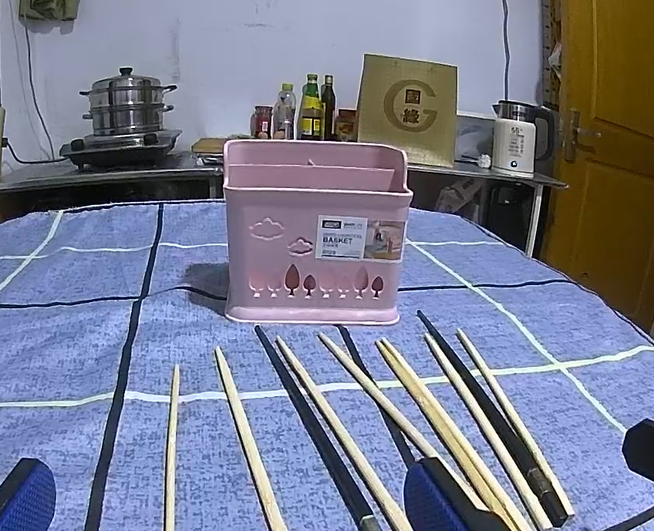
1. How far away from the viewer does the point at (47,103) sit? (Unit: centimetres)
That's 151.4 cm.
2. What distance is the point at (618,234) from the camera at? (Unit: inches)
It's roughly 65.1 in from the lens.
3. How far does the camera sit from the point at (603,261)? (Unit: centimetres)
About 167.4 cm from the camera.
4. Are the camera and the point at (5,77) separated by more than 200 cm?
no
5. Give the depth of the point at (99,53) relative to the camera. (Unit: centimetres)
150.3 cm, roughly.
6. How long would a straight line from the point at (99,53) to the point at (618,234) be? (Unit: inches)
82.5 in or so.
